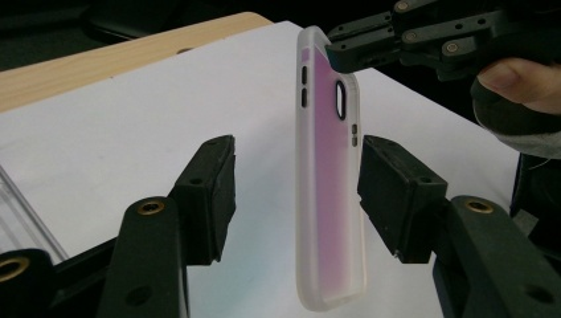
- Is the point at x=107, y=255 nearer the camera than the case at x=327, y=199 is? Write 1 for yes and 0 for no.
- 1
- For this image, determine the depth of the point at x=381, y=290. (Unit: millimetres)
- 262 millimetres
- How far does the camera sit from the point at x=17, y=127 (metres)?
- 0.284 metres
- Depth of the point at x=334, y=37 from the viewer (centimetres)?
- 18.3 centimetres
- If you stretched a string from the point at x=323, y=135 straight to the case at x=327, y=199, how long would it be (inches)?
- 1.4 inches
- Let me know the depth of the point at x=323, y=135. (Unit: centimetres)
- 15.7 centimetres
